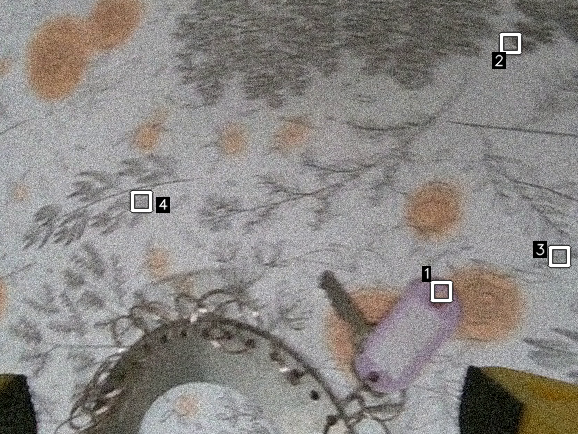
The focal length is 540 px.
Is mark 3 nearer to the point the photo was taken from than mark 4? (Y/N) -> Y.
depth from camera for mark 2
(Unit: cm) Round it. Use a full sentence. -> From the lens, mark 2 is about 21 cm away.
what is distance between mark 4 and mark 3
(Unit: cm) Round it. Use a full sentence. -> Between mark 4 and mark 3, the distance is 18 cm.
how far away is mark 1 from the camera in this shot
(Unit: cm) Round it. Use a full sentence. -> From the look of it, mark 1 is 21 cm from the camera.
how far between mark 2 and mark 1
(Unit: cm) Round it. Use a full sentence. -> The estimated distance from mark 1 to mark 2 is 10 cm.
